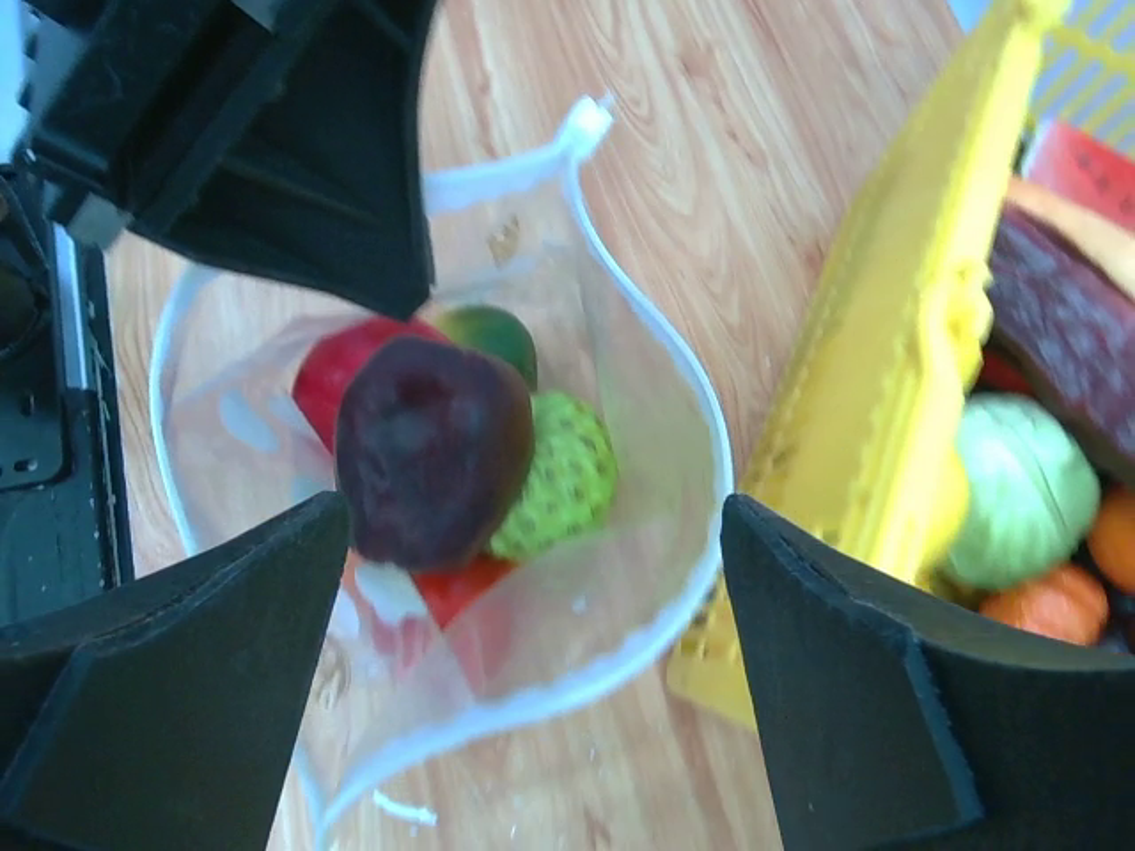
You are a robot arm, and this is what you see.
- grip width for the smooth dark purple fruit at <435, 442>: 0.067 metres
